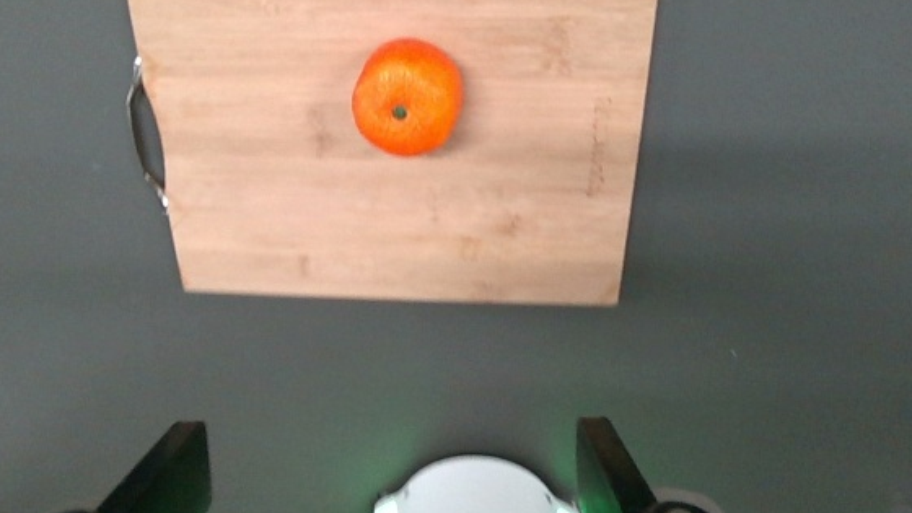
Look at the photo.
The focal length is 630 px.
Up or down, and how much, to bring the fingers in line with the orange in the wrist camera picture? Report lengths in cm. Reply in plain English.
Answer: In the tool frame, the up-or-down offset from the tool line to the orange is 11.3 centimeters up.
